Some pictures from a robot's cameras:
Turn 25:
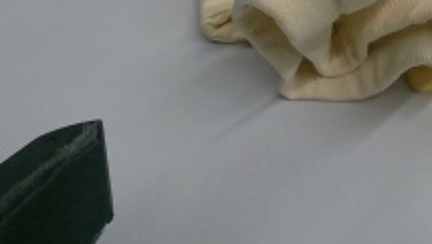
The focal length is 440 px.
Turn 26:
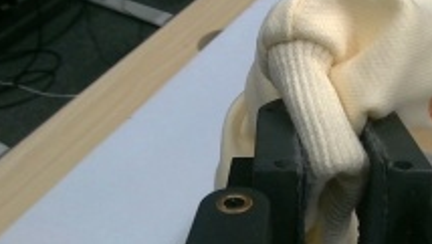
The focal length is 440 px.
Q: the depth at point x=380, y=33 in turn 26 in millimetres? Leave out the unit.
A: 91
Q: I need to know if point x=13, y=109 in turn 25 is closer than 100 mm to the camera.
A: No.
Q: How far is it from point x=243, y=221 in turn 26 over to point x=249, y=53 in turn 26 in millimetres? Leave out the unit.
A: 408
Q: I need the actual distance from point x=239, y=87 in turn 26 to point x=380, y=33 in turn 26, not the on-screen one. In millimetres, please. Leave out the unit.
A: 344
